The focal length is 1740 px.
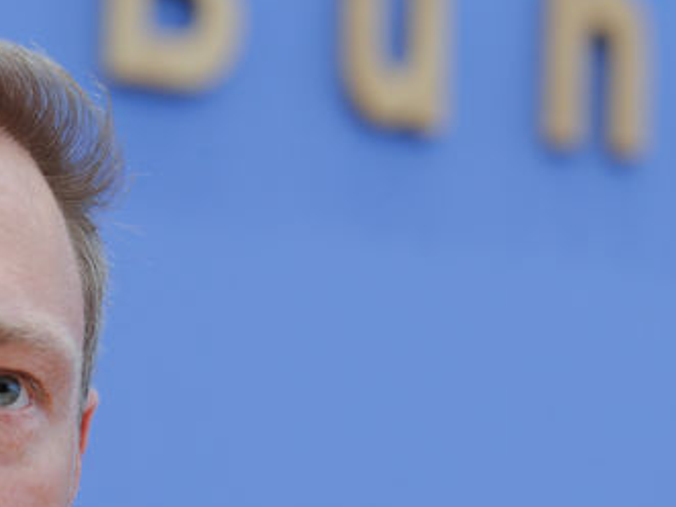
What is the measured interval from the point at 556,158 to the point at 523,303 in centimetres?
21

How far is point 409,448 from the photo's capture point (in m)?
2.30

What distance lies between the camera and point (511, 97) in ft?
8.01

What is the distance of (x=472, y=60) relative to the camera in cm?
242

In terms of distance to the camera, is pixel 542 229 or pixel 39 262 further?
pixel 542 229

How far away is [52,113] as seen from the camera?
1159mm

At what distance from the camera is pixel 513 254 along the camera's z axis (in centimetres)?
240

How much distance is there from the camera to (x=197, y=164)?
215 cm

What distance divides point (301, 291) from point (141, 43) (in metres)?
0.38

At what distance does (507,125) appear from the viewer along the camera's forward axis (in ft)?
7.97

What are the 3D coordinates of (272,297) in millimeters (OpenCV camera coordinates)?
(-83, 56, 2205)

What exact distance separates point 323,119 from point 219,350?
1.11 feet

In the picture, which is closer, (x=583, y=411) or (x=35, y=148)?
(x=35, y=148)

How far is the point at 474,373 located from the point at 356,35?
480 millimetres

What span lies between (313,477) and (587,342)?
48 cm

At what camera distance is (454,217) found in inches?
92.8

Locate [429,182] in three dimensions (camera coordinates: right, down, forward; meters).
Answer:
(0.12, -0.09, 2.34)

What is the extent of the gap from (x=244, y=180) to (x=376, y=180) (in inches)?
7.9

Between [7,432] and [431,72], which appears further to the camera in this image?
[431,72]

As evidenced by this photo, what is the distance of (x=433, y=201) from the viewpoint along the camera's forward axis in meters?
2.34

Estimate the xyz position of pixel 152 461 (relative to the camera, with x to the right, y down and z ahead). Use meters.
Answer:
(-0.23, 0.25, 2.09)
